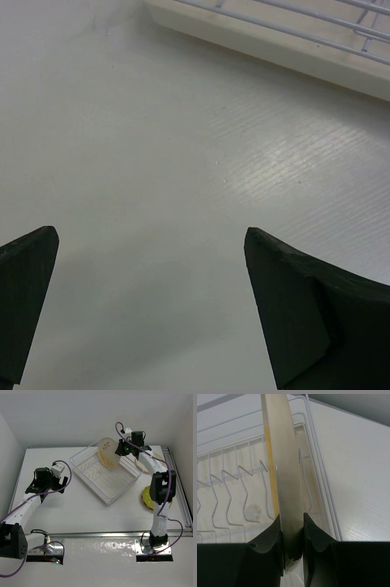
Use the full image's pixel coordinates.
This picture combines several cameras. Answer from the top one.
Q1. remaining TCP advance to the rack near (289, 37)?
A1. Approximately 0.163 m.

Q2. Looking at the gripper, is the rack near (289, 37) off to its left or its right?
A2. Right.

